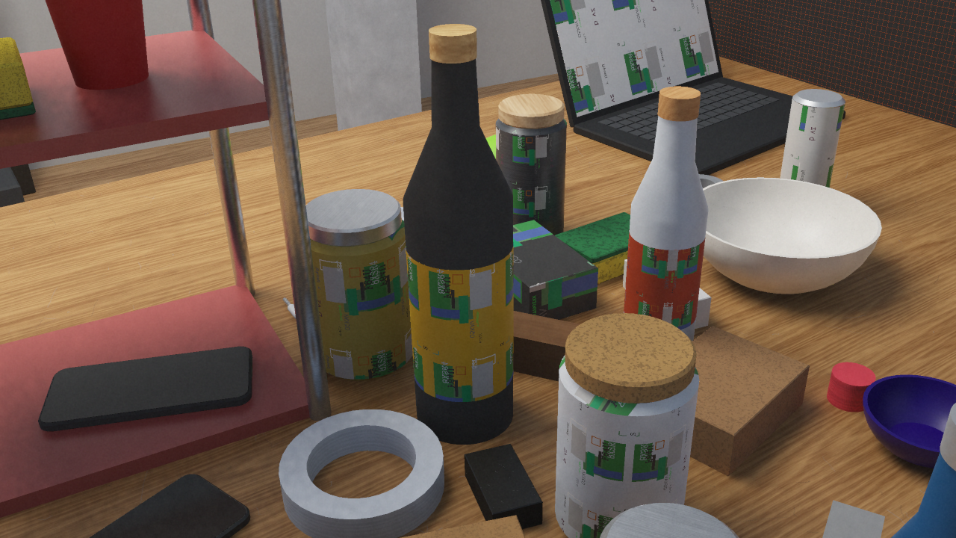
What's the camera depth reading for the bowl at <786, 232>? The scene depth at the bowl at <786, 232> is 0.936 m.
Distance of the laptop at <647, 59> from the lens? The camera sees the laptop at <647, 59> at a depth of 1.321 m.
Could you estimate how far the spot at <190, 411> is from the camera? The spot at <190, 411> lies at roughly 0.696 m from the camera.
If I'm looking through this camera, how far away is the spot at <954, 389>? The spot at <954, 389> sits 0.676 m from the camera.
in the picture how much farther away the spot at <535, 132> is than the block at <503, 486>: The range offset of the spot at <535, 132> beyond the block at <503, 486> is 0.264 m.
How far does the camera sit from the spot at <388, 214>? The spot at <388, 214> has a depth from the camera of 0.703 m.
